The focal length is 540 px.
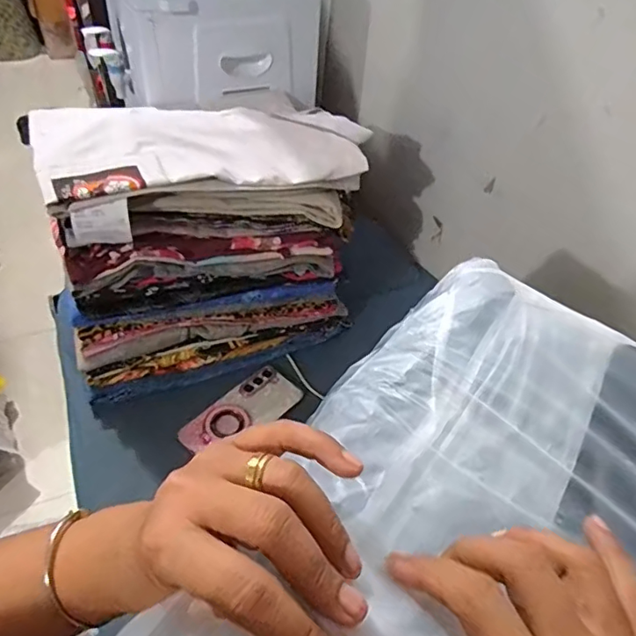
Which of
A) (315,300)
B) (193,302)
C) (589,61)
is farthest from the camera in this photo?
(315,300)

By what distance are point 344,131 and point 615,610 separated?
2.010 feet

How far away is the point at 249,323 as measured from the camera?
738mm

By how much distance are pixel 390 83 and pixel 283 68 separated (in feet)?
0.628

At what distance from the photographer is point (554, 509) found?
0.283 meters

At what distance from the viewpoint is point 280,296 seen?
0.737 meters

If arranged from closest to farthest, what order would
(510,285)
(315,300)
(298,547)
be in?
(298,547) < (510,285) < (315,300)

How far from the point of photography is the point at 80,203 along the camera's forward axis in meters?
0.548

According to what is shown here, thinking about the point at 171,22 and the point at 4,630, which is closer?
the point at 4,630

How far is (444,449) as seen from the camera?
0.300 metres

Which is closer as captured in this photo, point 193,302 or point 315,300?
point 193,302

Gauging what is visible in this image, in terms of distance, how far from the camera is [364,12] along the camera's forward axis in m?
0.940

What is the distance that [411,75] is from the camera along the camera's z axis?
85.2 centimetres

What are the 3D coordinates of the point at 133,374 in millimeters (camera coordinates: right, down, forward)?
(-241, 74, 704)

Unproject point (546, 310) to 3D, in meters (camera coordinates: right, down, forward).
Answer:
(0.163, -0.005, 0.384)

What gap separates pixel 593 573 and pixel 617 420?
0.478 ft

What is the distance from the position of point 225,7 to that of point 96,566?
0.742m

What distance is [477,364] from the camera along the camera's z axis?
347mm

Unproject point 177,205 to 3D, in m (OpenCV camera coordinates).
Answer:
(-0.158, -0.127, 0.606)

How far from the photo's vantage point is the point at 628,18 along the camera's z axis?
50.8 centimetres

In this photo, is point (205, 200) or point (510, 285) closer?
point (510, 285)

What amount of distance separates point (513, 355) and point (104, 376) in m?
0.526

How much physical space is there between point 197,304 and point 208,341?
6.6 cm
